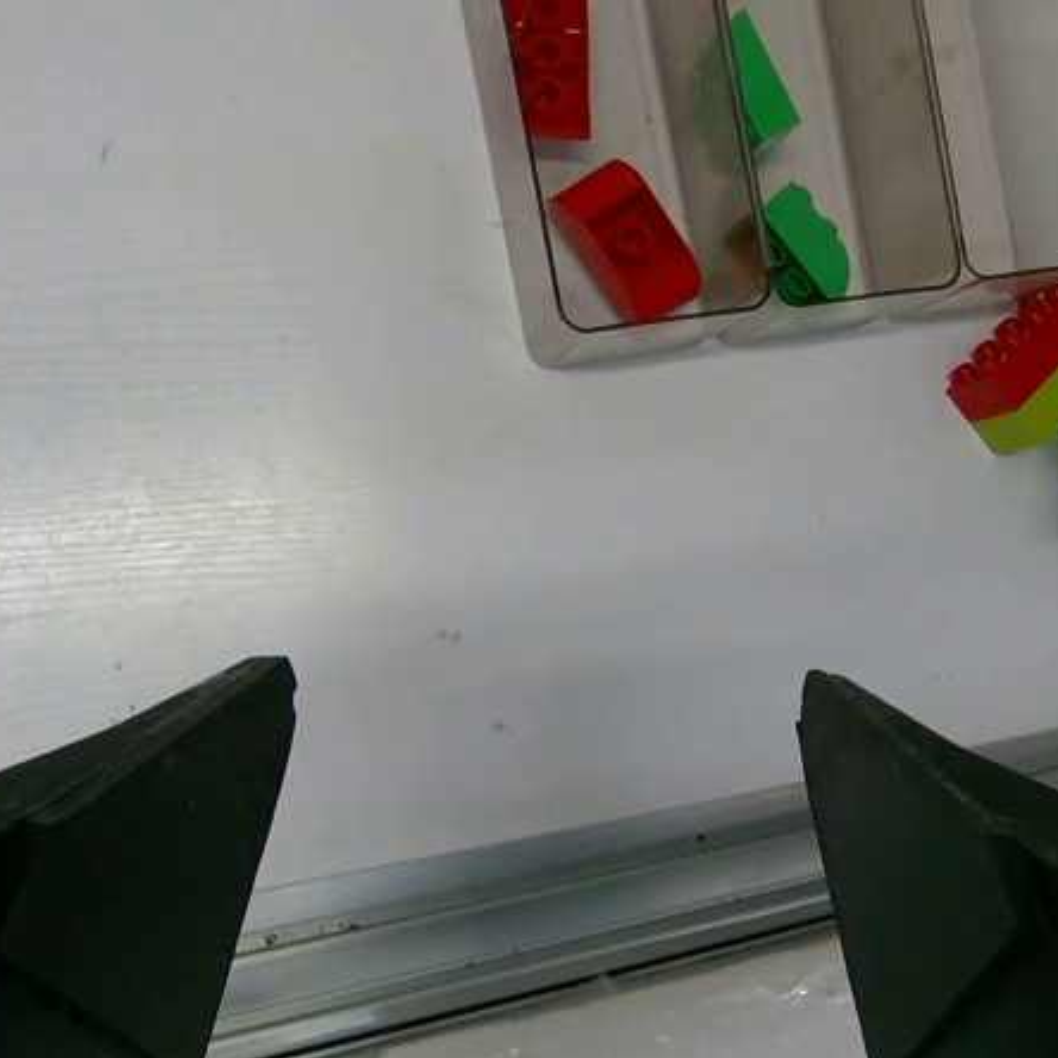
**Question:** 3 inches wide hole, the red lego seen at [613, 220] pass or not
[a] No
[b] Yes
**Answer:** [b] Yes

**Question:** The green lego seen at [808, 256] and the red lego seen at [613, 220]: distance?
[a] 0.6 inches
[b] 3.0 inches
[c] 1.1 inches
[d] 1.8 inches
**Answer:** [b] 3.0 inches

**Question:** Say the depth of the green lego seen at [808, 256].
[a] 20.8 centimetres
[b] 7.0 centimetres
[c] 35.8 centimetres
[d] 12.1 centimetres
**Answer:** [c] 35.8 centimetres

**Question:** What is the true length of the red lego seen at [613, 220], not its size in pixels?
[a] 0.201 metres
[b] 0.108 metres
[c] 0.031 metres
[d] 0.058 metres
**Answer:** [d] 0.058 metres

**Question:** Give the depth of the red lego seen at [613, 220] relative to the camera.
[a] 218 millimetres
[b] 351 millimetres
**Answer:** [b] 351 millimetres

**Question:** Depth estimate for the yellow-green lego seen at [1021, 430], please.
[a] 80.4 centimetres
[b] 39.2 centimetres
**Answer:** [b] 39.2 centimetres

